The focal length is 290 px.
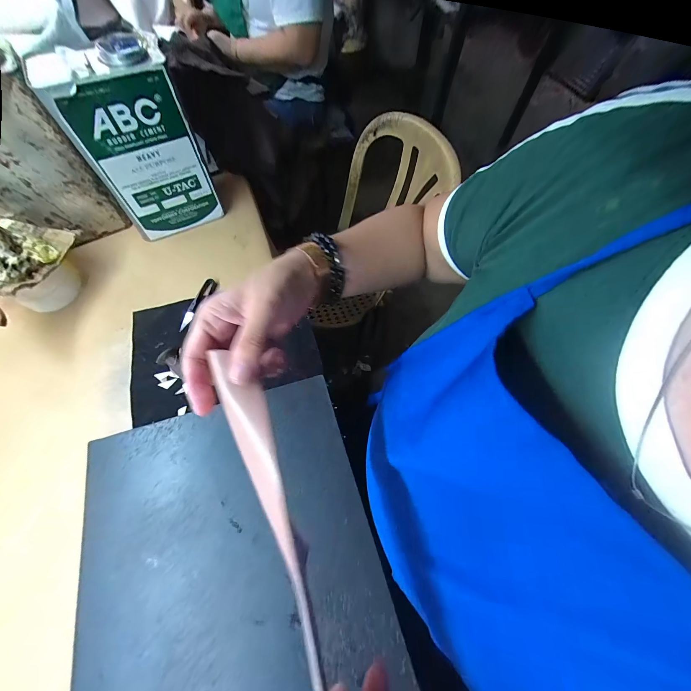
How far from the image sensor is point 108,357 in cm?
43.0

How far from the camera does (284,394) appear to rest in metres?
0.386

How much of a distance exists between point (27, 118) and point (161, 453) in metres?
0.476

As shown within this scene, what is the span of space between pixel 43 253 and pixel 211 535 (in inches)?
17.82

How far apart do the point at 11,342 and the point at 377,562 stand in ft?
1.940

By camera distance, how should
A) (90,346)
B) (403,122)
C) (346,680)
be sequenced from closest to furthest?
(346,680) → (90,346) → (403,122)

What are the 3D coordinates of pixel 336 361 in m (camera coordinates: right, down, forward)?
(-0.041, 0.071, 1.308)

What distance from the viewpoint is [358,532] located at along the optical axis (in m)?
0.322

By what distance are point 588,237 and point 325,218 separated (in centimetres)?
144.0

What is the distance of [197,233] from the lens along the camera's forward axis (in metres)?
0.545

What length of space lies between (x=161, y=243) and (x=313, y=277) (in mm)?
416

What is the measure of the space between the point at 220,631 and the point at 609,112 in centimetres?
49.7

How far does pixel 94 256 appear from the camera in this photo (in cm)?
51.2

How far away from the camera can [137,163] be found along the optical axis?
0.433 metres

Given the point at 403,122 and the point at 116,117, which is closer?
the point at 116,117

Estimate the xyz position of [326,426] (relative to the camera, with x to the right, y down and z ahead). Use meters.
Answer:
(-0.024, 0.103, 0.370)

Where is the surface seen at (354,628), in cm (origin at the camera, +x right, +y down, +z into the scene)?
(0.8, 27.8, 28.5)

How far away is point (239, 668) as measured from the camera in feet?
0.885

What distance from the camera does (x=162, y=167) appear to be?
0.454 m

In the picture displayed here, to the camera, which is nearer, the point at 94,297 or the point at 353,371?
the point at 94,297

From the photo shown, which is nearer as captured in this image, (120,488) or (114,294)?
(120,488)

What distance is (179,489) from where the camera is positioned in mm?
337

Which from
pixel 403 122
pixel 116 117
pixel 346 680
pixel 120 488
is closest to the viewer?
pixel 346 680
